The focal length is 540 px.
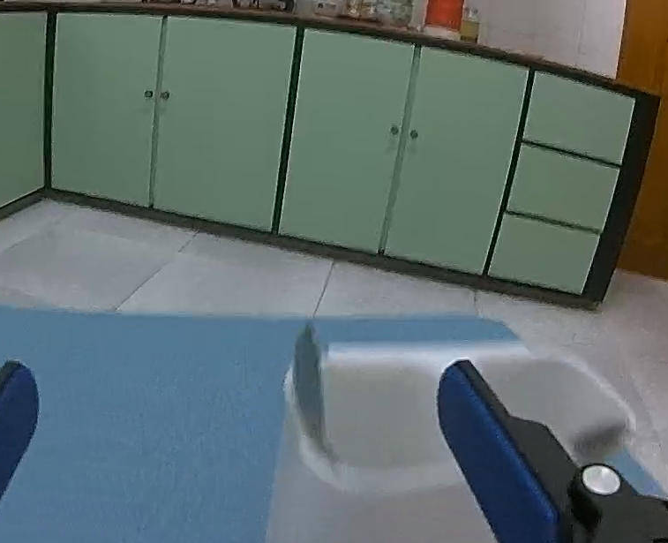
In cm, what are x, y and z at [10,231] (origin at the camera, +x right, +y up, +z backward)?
(-106.2, 12.0, -156.9)

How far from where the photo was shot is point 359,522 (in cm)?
16.6

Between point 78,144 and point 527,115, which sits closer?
point 527,115

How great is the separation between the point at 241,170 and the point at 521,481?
1.72 meters

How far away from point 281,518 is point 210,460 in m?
0.12

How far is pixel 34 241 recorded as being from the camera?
155.0 centimetres

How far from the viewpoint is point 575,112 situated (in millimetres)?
1496

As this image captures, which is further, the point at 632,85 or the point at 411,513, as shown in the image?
the point at 632,85

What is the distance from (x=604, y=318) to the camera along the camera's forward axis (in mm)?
1747

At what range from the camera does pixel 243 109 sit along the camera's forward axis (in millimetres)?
1645

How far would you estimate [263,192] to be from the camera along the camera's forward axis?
174.8cm

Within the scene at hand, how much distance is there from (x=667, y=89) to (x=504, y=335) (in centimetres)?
203.3

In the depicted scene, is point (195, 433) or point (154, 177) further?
point (154, 177)

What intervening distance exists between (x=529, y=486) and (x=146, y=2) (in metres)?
1.87

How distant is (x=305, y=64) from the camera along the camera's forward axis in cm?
155.8

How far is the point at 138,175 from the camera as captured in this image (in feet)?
5.86

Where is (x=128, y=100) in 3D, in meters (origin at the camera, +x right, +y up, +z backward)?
(-0.683, 0.578, -1.677)
